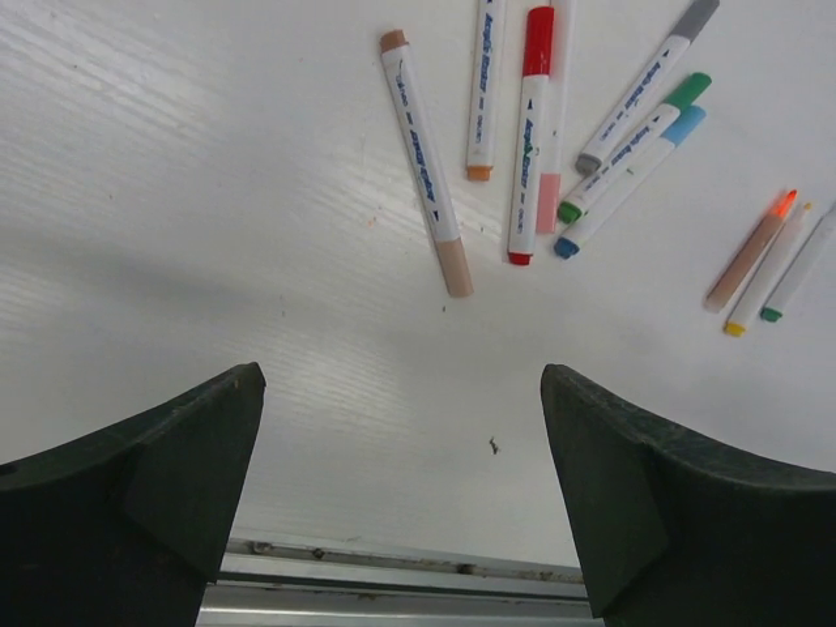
- Please report the distance between the fingertips and the pen seen at (396, 52). Round it.
- 15 cm
